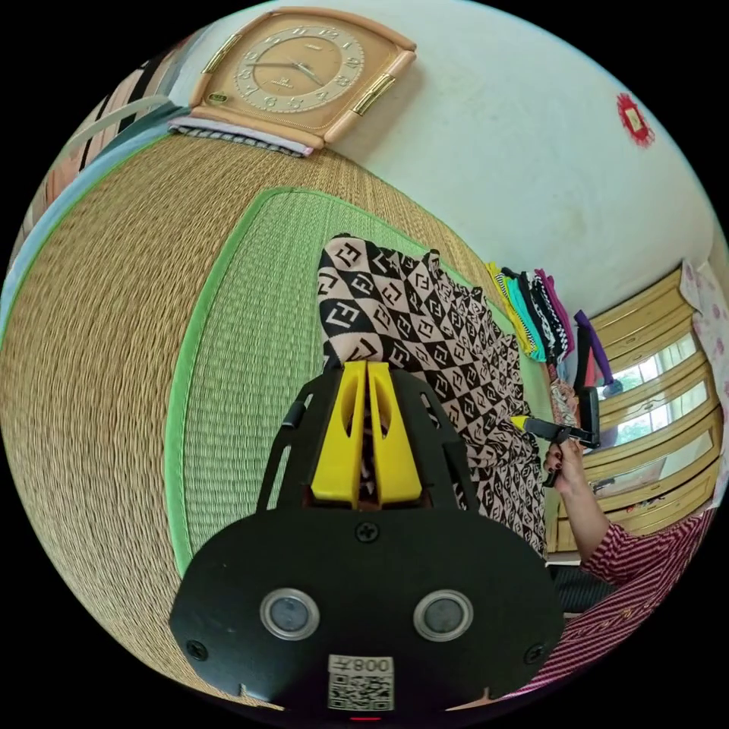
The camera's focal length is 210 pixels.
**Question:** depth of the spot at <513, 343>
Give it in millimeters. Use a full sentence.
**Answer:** Looking through the camera, the spot at <513, 343> is about 471 mm away.

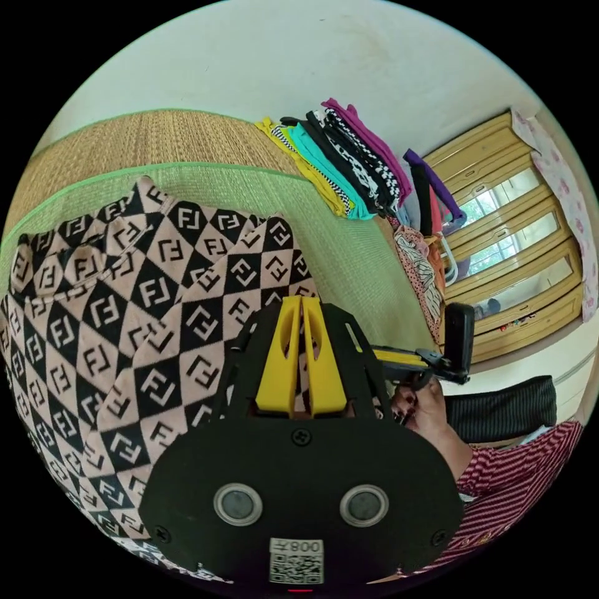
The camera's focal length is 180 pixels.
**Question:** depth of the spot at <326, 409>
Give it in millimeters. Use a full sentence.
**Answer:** Looking through the camera, the spot at <326, 409> is about 63 mm away.

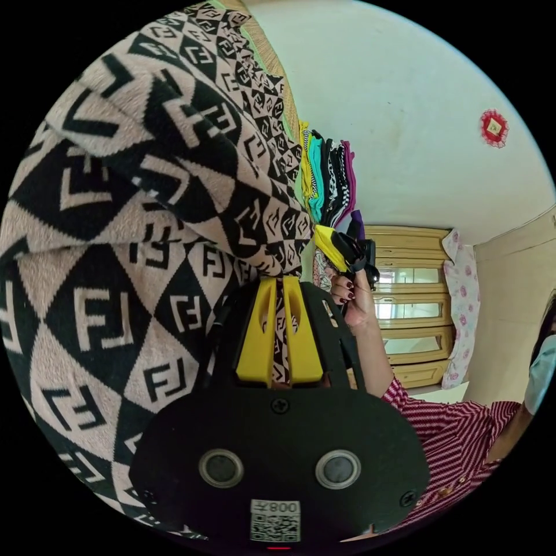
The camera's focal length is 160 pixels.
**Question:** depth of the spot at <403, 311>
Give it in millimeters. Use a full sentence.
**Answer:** Looking through the camera, the spot at <403, 311> is about 1749 mm away.

